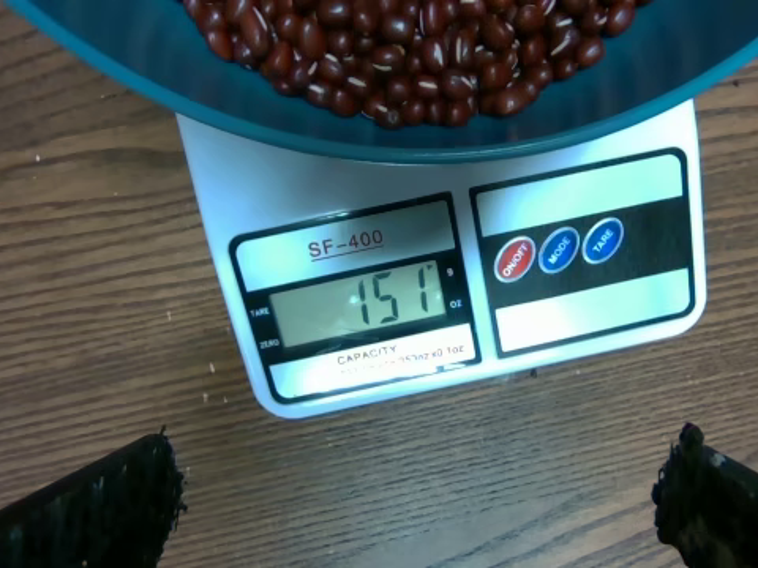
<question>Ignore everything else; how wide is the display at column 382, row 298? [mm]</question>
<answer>18</answer>
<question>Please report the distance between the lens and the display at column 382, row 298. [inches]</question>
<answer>6.3</answer>
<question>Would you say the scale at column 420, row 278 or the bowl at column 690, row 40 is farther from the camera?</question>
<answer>scale</answer>
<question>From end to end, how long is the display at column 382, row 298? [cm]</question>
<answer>5.2</answer>
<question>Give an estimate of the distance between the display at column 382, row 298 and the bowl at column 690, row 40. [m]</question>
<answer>0.104</answer>
